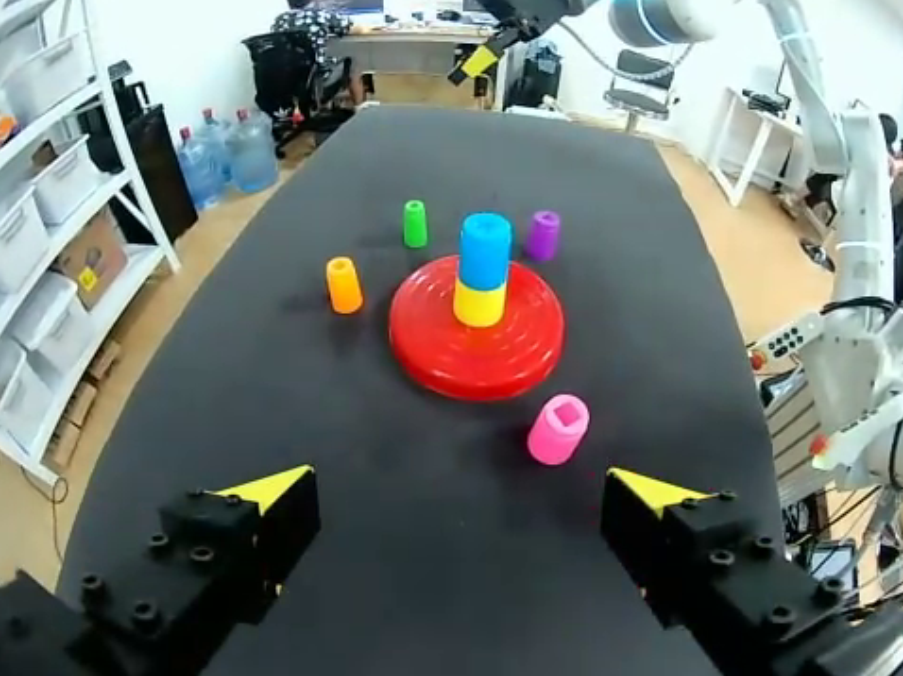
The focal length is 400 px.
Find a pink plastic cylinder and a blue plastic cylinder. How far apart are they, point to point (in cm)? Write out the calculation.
Pink plastic cylinder: pixel (560, 425), depth ≈ 27.3 cm
Blue plastic cylinder: pixel (484, 253), depth ≈ 30.5 cm
Offset in the image plane ≈ 13.8 cm
Depth offset = 30.5 - 27.3 = 3.2 cm
Total distance = √(offset in the image plane² + depth offset²) = √(13.8² + 3.2²) = 14.2 cm
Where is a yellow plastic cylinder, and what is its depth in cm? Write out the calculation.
Pixel: (475, 306)
Edges: (453, 302), (502, 306)
Size in pixels = √((502 - 453)² + (306 - 302)²) = 49 px
Real size ≈ 4.4 cm
Distance from the camera = focal length · real size / size in pixels = 400 · 4.4 / 49 = 35.9 cm
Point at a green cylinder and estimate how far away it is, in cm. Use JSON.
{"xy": [412, 212], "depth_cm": 44.1}
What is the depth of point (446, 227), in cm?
50.7
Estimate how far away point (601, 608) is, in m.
0.23
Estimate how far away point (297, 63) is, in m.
1.64
